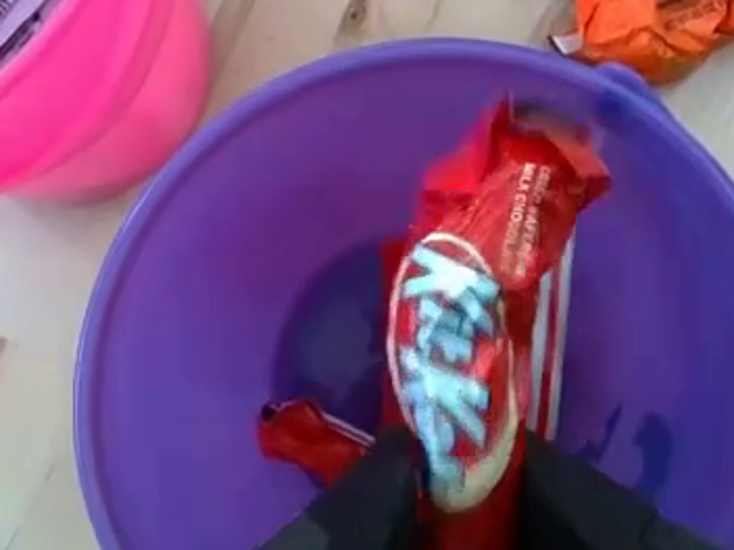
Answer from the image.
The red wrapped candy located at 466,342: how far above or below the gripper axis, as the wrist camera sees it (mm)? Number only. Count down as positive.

-25

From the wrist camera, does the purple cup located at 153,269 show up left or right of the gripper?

left

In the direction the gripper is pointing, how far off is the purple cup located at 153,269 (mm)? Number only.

40

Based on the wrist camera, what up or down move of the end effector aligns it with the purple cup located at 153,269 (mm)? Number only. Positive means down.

-21

